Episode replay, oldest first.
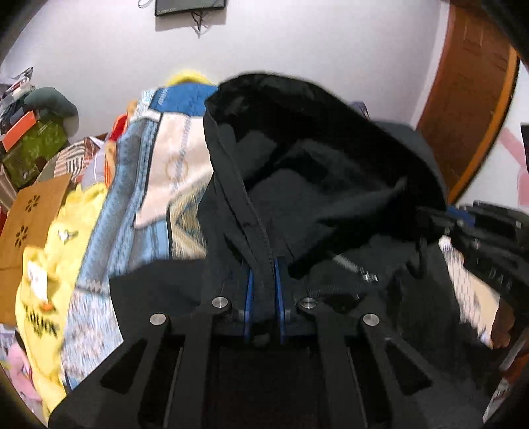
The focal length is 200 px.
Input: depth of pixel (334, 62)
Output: 104.5 cm
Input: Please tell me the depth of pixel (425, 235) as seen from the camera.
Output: 11.8 cm
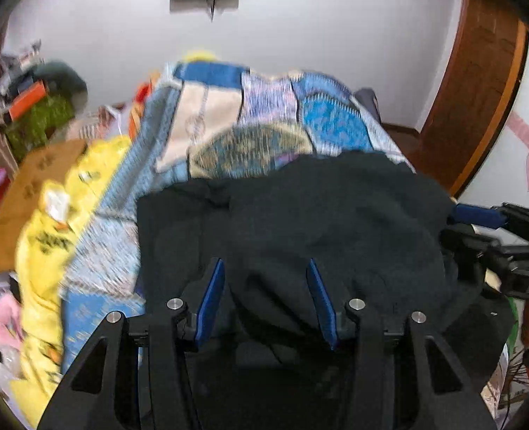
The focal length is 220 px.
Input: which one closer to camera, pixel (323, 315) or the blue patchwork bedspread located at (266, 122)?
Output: pixel (323, 315)
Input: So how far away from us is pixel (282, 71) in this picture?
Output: 120.2 cm
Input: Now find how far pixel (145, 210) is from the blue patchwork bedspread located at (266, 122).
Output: 28.0 cm
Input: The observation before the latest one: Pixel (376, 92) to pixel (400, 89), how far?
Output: 30.7 cm
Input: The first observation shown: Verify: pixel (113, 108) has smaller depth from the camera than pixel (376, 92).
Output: yes
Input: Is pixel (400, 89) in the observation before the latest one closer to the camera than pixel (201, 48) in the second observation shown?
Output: no
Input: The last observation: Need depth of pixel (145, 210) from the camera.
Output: 28.9 cm
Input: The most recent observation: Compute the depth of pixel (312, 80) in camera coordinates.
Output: 57.9 cm
